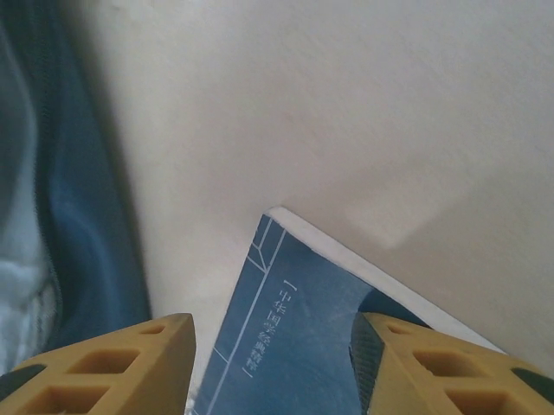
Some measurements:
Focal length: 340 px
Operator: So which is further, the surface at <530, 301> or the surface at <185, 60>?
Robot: the surface at <185, 60>
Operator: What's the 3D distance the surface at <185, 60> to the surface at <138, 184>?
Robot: 5.8 centimetres
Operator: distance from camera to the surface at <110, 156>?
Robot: 14.7 centimetres
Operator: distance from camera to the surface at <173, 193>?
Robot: 13.1 centimetres
